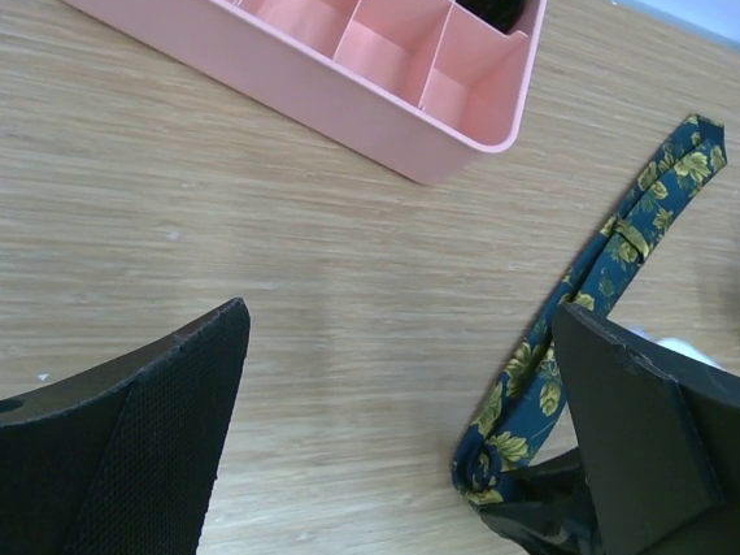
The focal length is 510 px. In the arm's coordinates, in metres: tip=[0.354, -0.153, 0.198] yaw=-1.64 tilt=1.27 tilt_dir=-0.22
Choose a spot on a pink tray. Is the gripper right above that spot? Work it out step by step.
Pink tray: at (321, 30)
Going straight down, the gripper lands at: (274, 381)
Error right in the image ≈ 0.008 m
Error up in the image ≈ 0.252 m
Image right, in the arm's axes = (cos(yaw), sin(yaw)) = (cos(-1.64), sin(-1.64)) = (-0.069, -0.998)
Image up, in the arm's axes = (-sin(yaw), cos(yaw)) = (0.998, -0.069)
Move = error right · image right + error up · image up = 0.008 · (-0.069, -0.998) + 0.252 · (0.998, -0.069) = (0.251, -0.025) m
Goal = tip + move = (0.354, -0.153) + (0.251, -0.025) = (0.605, -0.178) m
Distance to move = √(0.251² + (-0.025)²) = 0.252 m
Lined up (within 0.02 m)? 0.252 ≥ 0.02, so no
